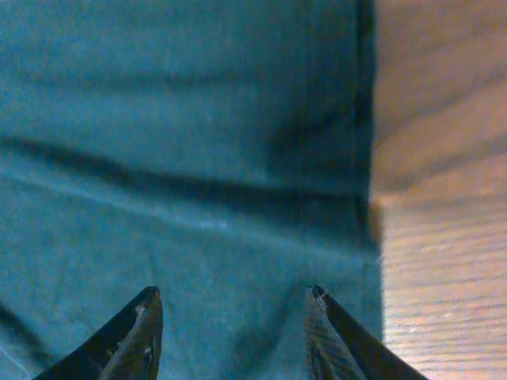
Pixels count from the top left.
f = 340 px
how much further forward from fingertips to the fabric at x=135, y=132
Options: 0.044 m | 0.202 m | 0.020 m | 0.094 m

0.094 m

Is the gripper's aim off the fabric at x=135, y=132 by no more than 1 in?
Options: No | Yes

No

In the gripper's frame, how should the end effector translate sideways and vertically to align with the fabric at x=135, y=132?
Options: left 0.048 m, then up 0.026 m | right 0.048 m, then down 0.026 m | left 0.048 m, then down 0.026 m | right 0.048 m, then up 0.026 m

left 0.048 m, then up 0.026 m

